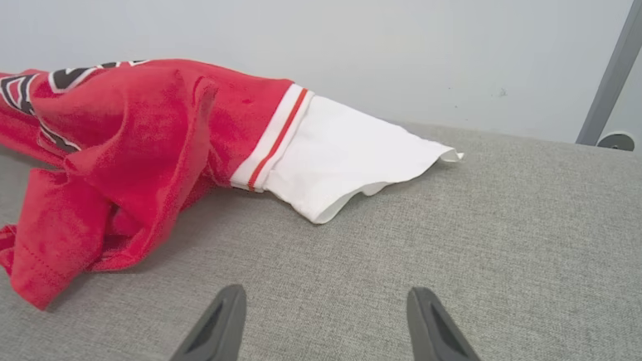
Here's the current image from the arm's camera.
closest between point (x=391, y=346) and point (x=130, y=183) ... Point (x=391, y=346)
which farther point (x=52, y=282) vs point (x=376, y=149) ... Point (x=376, y=149)
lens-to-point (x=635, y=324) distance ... 186 millimeters
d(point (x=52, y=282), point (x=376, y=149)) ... 199 millimeters
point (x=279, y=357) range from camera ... 176 millimeters
